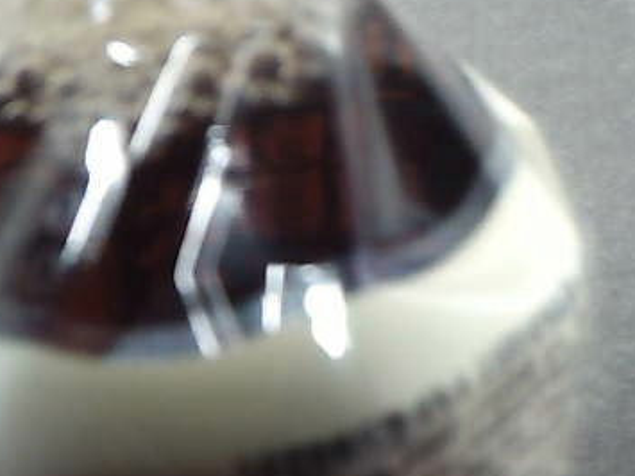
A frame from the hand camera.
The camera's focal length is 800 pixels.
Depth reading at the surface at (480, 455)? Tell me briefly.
Maybe 210 mm.
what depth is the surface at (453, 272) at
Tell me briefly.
That's 235 mm.
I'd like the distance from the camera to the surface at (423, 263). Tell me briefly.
Close to 227 mm.
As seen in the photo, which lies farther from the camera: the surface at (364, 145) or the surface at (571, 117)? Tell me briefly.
The more distant is the surface at (571, 117).
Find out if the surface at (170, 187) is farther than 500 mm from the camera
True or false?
false
